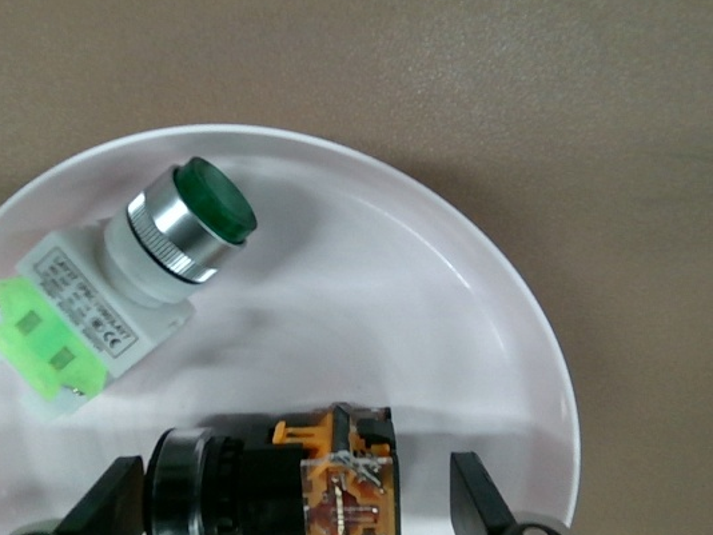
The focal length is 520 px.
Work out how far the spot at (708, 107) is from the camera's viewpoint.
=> About 0.13 m from the camera.
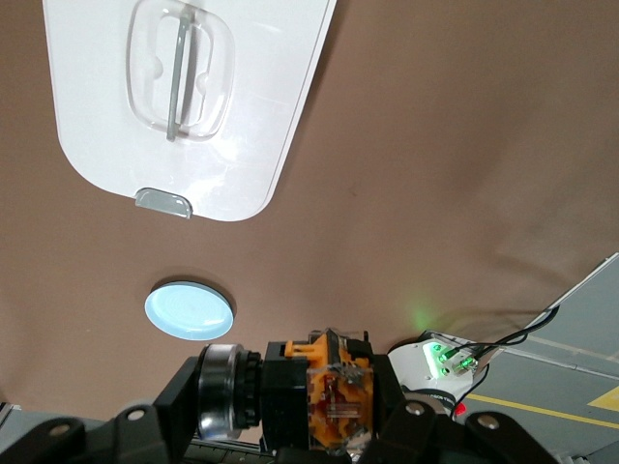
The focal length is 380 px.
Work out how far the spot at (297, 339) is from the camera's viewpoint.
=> About 0.88 m from the camera.
